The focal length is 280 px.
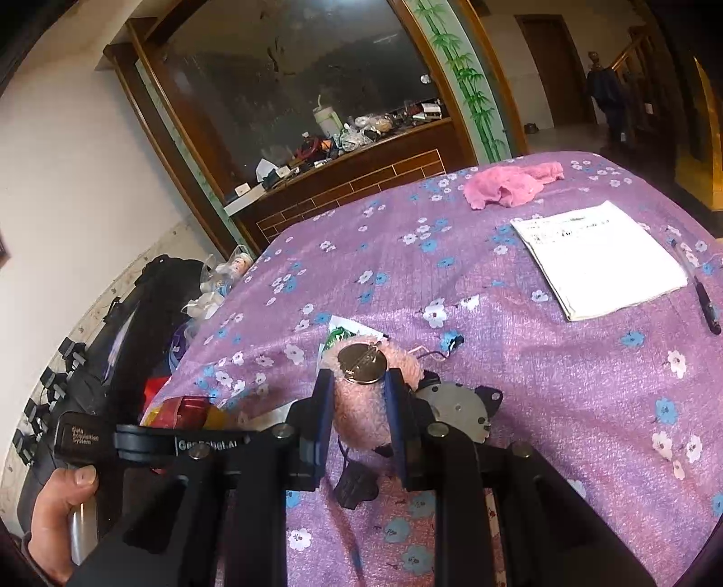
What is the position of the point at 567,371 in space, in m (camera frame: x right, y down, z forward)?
(0.155, 0.050, 0.160)

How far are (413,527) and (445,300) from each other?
20.7 centimetres

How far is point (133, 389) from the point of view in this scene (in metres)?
0.107

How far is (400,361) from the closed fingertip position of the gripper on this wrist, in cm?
2.0

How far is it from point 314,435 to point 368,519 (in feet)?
0.427

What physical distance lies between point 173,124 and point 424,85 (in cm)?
131.0

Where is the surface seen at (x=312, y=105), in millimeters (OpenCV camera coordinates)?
(-231, -957, 1081)

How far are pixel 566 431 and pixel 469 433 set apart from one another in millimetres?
82

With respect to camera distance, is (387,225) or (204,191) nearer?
(387,225)

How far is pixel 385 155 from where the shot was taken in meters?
1.021

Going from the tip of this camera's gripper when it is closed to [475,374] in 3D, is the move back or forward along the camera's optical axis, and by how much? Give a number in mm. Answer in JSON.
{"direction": "forward", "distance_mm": 72}

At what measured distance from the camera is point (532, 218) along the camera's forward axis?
0.316m

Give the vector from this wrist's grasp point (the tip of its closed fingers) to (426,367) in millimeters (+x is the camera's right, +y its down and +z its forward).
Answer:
(56, 18, 99)

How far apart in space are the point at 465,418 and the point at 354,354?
6.9cm

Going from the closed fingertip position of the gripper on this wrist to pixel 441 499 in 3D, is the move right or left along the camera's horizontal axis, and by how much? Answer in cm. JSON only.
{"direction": "right", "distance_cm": 1.8}

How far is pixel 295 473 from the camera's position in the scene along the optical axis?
0.064 meters

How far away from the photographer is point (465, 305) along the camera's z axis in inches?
9.04

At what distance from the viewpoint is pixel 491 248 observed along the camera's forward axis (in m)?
0.313

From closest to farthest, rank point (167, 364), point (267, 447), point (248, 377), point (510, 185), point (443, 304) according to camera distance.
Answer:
point (267, 447) → point (443, 304) → point (248, 377) → point (510, 185) → point (167, 364)

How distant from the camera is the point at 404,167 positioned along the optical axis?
1046 millimetres

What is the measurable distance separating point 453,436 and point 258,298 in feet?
1.556

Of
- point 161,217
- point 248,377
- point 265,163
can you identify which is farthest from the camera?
point 161,217

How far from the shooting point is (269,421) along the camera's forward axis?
24.9cm

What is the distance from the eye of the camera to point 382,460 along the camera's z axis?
17.7 centimetres

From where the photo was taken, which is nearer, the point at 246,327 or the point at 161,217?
the point at 246,327

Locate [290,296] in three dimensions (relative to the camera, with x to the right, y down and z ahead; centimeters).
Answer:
(-11.2, -1.2, 44.4)

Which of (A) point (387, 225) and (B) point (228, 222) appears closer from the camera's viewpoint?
(A) point (387, 225)
